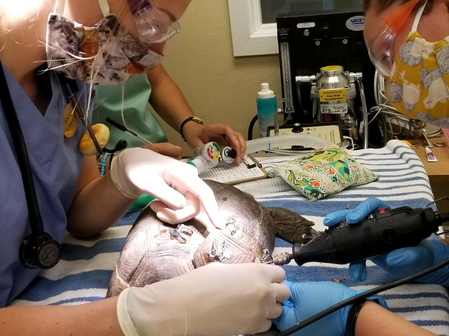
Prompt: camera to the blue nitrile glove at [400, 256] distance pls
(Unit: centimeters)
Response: 84.1

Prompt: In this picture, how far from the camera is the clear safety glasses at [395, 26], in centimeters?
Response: 84.7

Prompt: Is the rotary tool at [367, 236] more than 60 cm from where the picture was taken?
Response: Yes.

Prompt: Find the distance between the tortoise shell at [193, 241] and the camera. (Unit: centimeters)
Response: 87.2

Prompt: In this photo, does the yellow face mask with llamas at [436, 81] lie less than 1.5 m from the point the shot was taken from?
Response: Yes.

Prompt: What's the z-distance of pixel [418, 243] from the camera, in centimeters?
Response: 84.5

